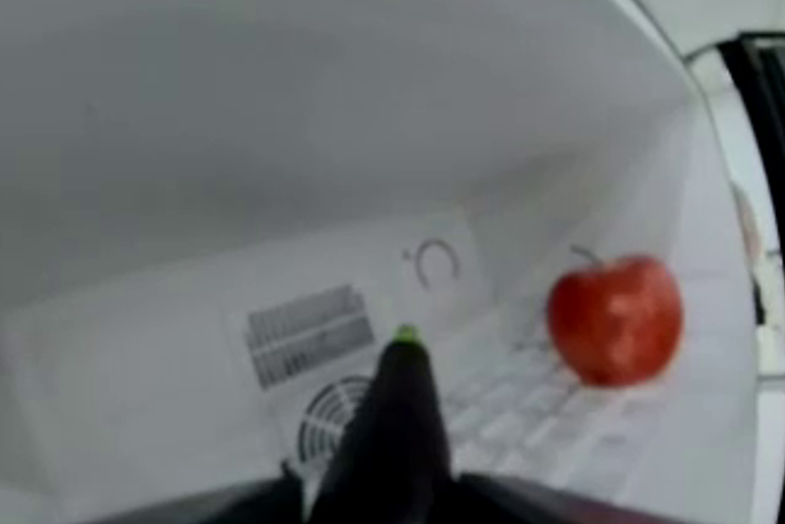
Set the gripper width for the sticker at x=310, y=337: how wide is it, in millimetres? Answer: About 46 millimetres
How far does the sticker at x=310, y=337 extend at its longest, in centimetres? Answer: About 8.5 centimetres
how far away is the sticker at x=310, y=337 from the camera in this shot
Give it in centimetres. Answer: About 23.6 centimetres
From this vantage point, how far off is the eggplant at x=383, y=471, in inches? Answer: About 3.7 inches
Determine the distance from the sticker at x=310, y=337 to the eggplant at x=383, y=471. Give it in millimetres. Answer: About 150 millimetres
